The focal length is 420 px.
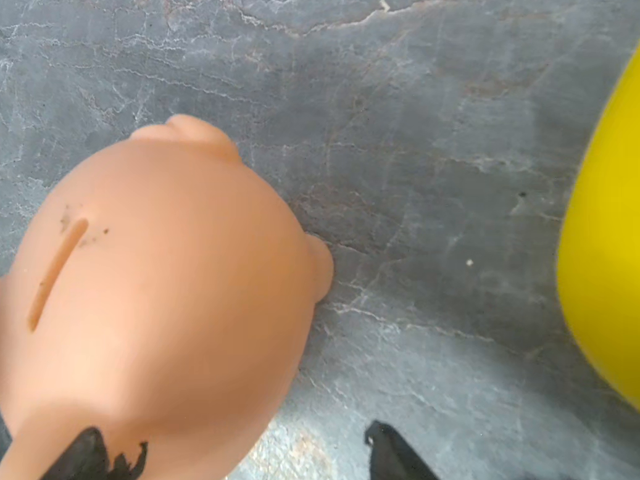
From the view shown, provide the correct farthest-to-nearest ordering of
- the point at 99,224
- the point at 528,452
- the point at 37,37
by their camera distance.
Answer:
the point at 37,37 → the point at 528,452 → the point at 99,224

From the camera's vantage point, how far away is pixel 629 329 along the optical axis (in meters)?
0.084

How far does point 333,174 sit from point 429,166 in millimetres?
38

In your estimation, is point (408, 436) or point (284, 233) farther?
point (408, 436)

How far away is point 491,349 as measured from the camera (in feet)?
0.516

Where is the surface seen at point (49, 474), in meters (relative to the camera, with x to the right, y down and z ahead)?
(-0.050, 0.041, 0.071)

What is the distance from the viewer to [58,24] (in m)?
0.278

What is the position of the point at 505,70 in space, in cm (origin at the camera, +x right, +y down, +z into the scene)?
(6.5, -5.8, 16.4)

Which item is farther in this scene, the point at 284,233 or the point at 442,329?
the point at 442,329

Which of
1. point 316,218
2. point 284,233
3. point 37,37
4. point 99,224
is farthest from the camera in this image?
point 37,37

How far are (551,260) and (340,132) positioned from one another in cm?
8.7

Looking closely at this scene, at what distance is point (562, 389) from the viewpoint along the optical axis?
0.150m

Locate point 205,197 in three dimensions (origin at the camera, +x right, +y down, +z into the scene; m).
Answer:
(-0.031, -0.011, 0.108)

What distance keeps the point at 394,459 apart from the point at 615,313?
0.153ft

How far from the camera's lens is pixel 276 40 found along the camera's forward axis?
20.2 centimetres

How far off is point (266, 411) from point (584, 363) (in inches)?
3.88

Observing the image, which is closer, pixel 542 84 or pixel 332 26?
pixel 542 84

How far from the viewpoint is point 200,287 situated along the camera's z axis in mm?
100

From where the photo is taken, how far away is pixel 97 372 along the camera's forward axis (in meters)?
0.092

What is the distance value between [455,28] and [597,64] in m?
0.047

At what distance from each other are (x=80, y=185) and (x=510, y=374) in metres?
0.147

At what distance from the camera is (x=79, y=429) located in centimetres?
9.0

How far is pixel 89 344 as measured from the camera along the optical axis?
9.2cm
